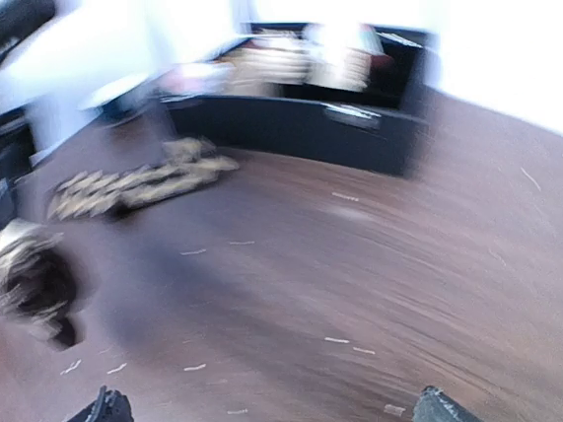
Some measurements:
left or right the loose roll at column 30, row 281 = left
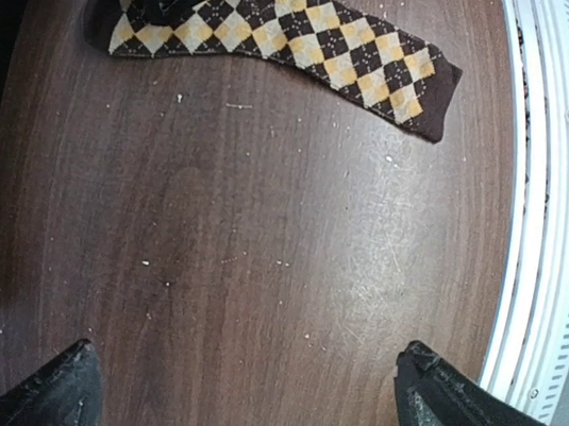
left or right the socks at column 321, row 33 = right
